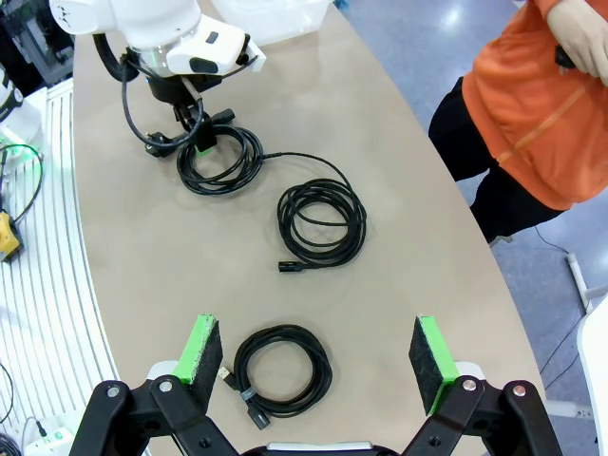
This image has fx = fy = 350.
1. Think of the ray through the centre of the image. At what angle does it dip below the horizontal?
70°
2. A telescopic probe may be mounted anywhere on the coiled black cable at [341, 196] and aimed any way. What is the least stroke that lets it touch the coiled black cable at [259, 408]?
7 centimeters
